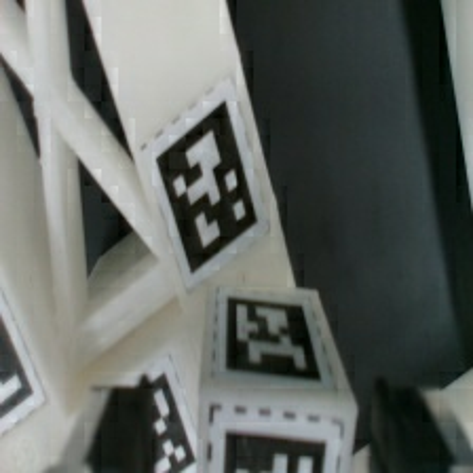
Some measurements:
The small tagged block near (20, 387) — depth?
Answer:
10 cm.
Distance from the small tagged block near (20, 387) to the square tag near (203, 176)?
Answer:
7 cm.
